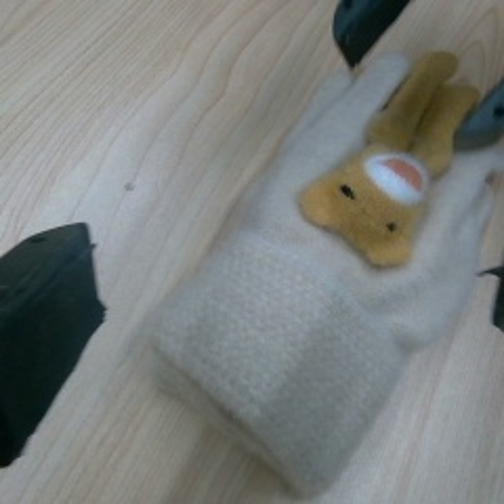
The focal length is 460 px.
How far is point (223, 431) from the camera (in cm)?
15.3
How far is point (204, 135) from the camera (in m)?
0.216
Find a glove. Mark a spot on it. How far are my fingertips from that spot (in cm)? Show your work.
Where the fingertips would meet: pixel (305, 260), depth ≈ 11.2 cm
Glove: pixel (288, 330), depth ≈ 13.6 cm
Forward = object depth - fingertip depth = 13.6 - 11.2 = 2.4 cm
Right of the fingertips ≈ -0.3 cm
Down from the fingertips ≈ 2.1 cm
Distance = sqrt(forward^2 + right^2 + down^2) = sqrt(2.4^2 + (-0.3)^2 + 2.1^2) = 3.2 cm
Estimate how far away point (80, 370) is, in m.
0.161
